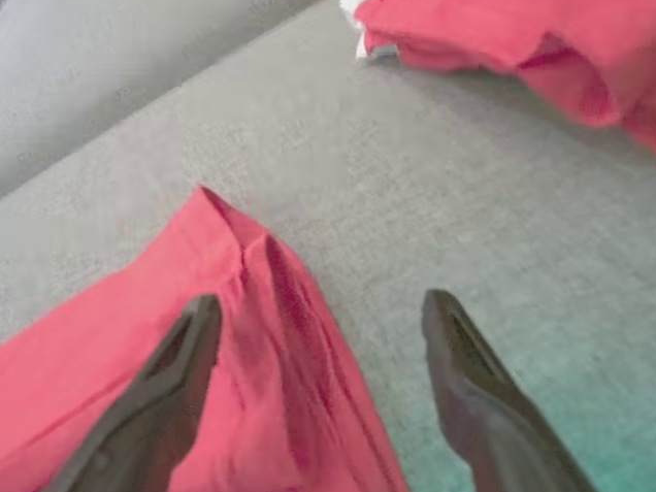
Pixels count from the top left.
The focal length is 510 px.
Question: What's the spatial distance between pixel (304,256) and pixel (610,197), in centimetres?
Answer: Best guess: 8.4 centimetres.

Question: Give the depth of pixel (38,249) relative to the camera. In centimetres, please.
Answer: Somewhere near 22.5 centimetres.

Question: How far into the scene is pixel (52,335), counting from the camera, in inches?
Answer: 6.1 inches from the camera.

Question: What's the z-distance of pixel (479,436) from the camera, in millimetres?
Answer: It's about 75 millimetres away.

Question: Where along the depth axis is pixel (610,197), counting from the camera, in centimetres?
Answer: Maybe 13.1 centimetres.

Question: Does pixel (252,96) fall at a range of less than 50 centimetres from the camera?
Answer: yes

